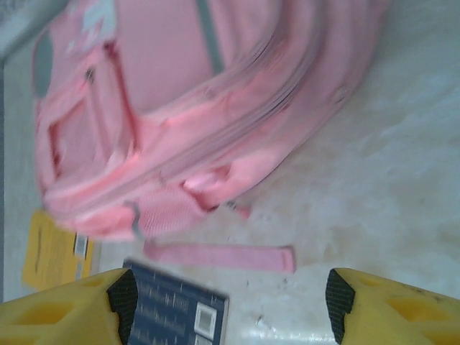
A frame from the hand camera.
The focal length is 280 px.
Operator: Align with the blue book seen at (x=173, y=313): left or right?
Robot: Left, no doubt.
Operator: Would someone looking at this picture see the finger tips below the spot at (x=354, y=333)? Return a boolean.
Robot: False.
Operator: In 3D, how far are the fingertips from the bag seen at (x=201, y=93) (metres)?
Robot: approx 0.168 m
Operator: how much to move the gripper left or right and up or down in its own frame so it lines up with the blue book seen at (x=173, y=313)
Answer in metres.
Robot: Shift 0.074 m to the left and 0.250 m down.
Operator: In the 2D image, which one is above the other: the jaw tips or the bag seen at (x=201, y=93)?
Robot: In the 2D image, the bag seen at (x=201, y=93) is above the jaw tips.
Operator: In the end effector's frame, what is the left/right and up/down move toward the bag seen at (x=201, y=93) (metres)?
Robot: The alignment correction needed for the bag seen at (x=201, y=93) in the end effector's frame is 0.023 m to the left and 0.033 m up.
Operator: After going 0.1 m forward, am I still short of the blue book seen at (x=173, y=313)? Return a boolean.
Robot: true
